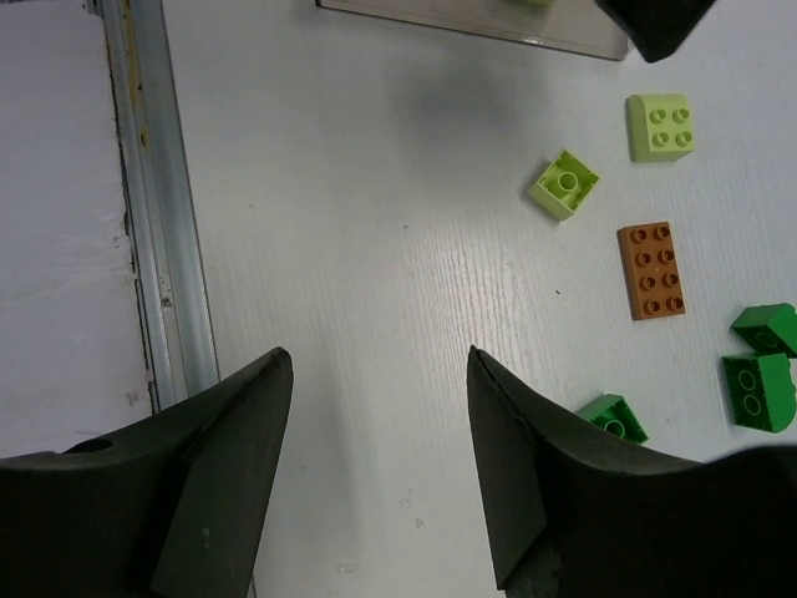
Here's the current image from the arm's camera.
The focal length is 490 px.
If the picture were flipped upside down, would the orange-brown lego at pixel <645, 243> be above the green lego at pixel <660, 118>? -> Yes.
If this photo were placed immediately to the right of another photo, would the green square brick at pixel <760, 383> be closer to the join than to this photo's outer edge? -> No.
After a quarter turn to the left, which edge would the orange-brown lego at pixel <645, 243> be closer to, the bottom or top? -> Top.
